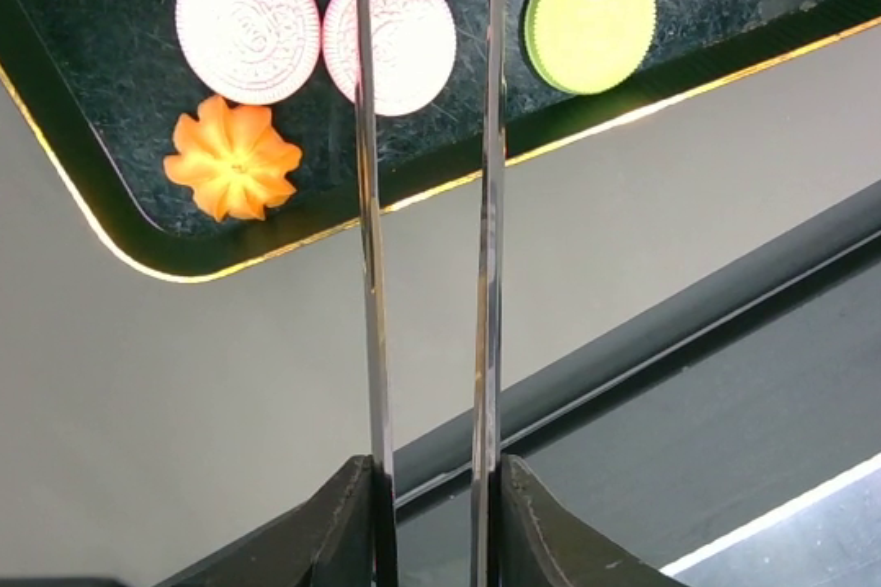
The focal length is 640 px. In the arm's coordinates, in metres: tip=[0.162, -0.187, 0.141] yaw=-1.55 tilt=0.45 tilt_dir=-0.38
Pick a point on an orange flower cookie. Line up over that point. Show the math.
Orange flower cookie: at (232, 157)
Where the gripper would land: (381, 296)
Offset right in the image ≈ -0.051 m
Offset up in the image ≈ 0.058 m
Image right, in the arm's axes = (cos(yaw), sin(yaw)) = (cos(-1.55), sin(-1.55)) = (0.021, -1.000)
Image up, in the arm's axes = (-sin(yaw), cos(yaw)) = (1.000, 0.021)
Move = offset right × image right + offset up × image up = -0.051 × (0.021, -1.000) + 0.058 × (1.000, 0.021) = (0.057, 0.052) m
Goal = tip + move = (0.162, -0.187) + (0.057, 0.052) = (0.219, -0.135) m
Length of the move = √(0.057² + 0.052²) = 0.077 m
Lined up already (within 0.02 m)? 0.077 ≥ 0.02, so no
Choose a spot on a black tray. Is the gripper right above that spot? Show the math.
Black tray: at (80, 61)
Where the gripper would land: (381, 296)
Offset right in the image ≈ -0.095 m
Offset up in the image ≈ 0.089 m
Image right, in the arm's axes = (cos(yaw), sin(yaw)) = (cos(-1.55), sin(-1.55)) = (0.021, -1.000)
Image up, in the arm's axes = (-sin(yaw), cos(yaw)) = (1.000, 0.021)
Move = offset right × image right + offset up × image up = -0.095 × (0.021, -1.000) + 0.089 × (1.000, 0.021) = (0.087, 0.097) m
Goal = tip + move = (0.162, -0.187) + (0.087, 0.097) = (0.249, -0.090) m
Length of the move = √(0.087² + 0.097²) = 0.130 m
Lined up (within 0.02 m)? 0.130 ≥ 0.02, so no
